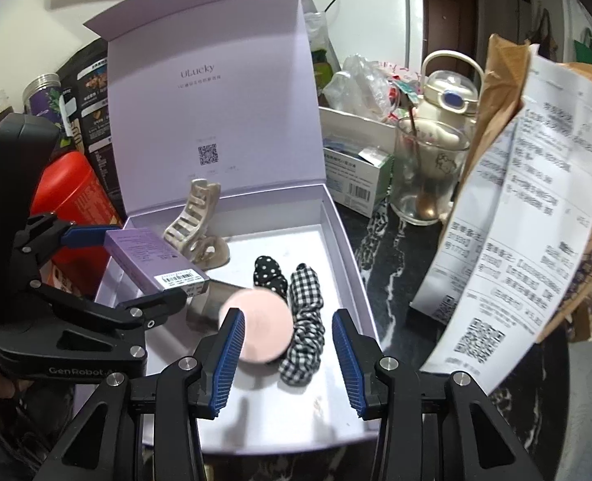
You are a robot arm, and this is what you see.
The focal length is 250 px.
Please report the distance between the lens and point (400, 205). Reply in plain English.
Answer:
Looking through the camera, point (400, 205) is about 28.7 cm away.
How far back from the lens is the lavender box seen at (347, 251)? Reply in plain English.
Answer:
The photo places the lavender box seen at (347, 251) at a depth of 19.2 cm.
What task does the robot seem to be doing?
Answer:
It seems to be packing small items into an open box or taking them out.
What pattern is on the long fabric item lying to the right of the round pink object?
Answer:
Checkered
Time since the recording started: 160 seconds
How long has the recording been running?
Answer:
The recording has been running for 160 seconds.
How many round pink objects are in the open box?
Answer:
One
